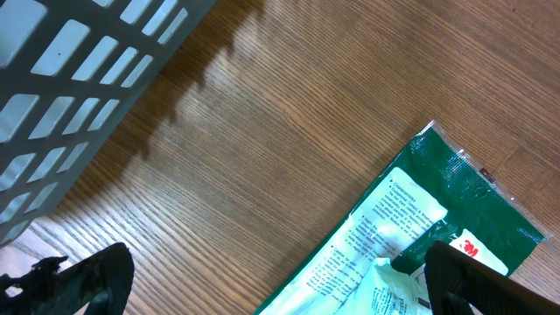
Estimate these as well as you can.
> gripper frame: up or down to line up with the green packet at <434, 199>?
down
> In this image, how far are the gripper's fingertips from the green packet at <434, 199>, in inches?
about 6.9 in
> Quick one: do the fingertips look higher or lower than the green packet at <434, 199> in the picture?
lower
